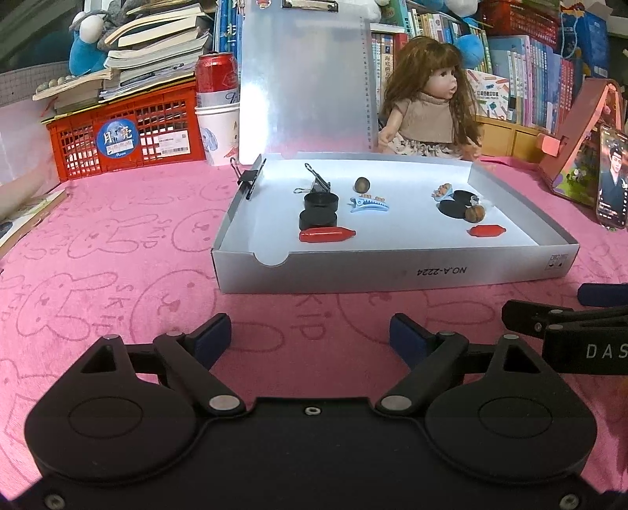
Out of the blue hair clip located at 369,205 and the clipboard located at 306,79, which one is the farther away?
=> The clipboard.
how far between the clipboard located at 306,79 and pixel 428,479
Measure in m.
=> 0.498 m.
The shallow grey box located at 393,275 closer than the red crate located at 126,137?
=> Yes.
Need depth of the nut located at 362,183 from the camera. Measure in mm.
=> 325 mm.
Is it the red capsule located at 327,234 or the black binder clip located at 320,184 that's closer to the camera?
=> The red capsule.
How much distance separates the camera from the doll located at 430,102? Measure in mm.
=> 413 mm.
